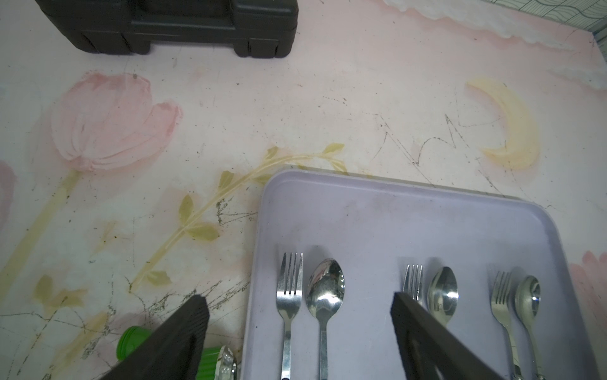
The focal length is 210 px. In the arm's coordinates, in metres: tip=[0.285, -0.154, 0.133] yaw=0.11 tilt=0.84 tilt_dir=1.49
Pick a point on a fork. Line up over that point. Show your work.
Fork: pixel (291, 273)
Spot straight below the gripper: (276, 287)
Gap right in the picture ≈ 0.014 m
Gap up in the picture ≈ 0.011 m
Picture right, in the arm's axes = (cos(yaw), sin(yaw)) = (cos(0.11), sin(0.11)) = (0.994, 0.110)
Picture up, in the arm's axes = (-sin(yaw), cos(yaw)) = (-0.110, 0.994)
Move = gap right · picture right + gap up · picture up = 0.014 · (0.994, 0.110) + 0.011 · (-0.110, 0.994) = (0.013, 0.012) m
Goal = tip + move = (0.285, -0.154) + (0.013, 0.012) = (0.298, -0.142) m
Length of the move = √(0.013² + 0.012²) = 0.018 m
Lined up already (within 0.02 m)? 0.018 < 0.02, so yes
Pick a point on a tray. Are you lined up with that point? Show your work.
Tray: pixel (376, 224)
Spot straight below the gripper: (276, 287)
Gap right in the picture ≈ 0.110 m
Gap up in the picture ≈ 0.057 m
Picture right, in the arm's axes = (cos(yaw), sin(yaw)) = (cos(0.11), sin(0.11)) = (0.994, 0.110)
Picture up, in the arm's axes = (-sin(yaw), cos(yaw)) = (-0.110, 0.994)
Move = gap right · picture right + gap up · picture up = 0.110 · (0.994, 0.110) + 0.057 · (-0.110, 0.994) = (0.103, 0.069) m
Goal = tip + move = (0.285, -0.154) + (0.103, 0.069) = (0.388, -0.085) m
Length of the move = √(0.103² + 0.069²) = 0.124 m
Lined up (within 0.02 m)? 0.124 ≥ 0.02, so no
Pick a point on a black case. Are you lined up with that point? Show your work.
Black case: pixel (110, 27)
Spot straight below the gripper: (276, 287)
Gap right in the picture ≈ -0.169 m
Gap up in the picture ≈ 0.217 m
Picture right, in the arm's axes = (cos(yaw), sin(yaw)) = (cos(0.11), sin(0.11)) = (0.994, 0.110)
Picture up, in the arm's axes = (-sin(yaw), cos(yaw)) = (-0.110, 0.994)
Move = gap right · picture right + gap up · picture up = -0.169 · (0.994, 0.110) + 0.217 · (-0.110, 0.994) = (-0.192, 0.197) m
Goal = tip + move = (0.285, -0.154) + (-0.192, 0.197) = (0.093, 0.043) m
Length of the move = √((-0.192)² + 0.197²) = 0.275 m
Lined up (within 0.02 m)? 0.275 ≥ 0.02, so no
